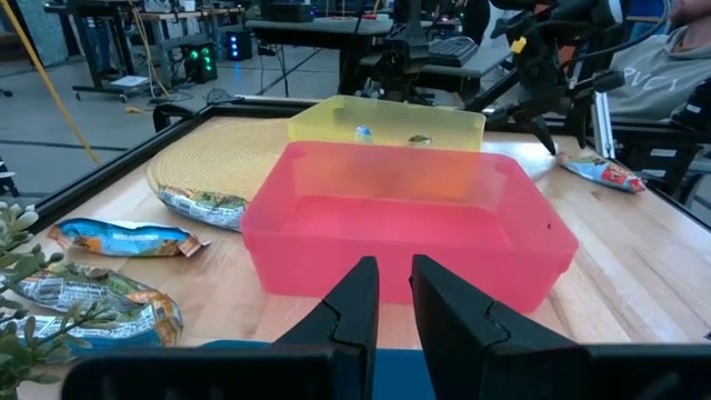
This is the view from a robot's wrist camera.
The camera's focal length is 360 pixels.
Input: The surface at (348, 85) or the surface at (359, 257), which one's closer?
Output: the surface at (359, 257)
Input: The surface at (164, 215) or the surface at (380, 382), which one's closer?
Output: the surface at (380, 382)
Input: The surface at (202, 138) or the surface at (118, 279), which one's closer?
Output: the surface at (118, 279)
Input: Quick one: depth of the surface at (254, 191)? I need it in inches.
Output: about 18.1 in
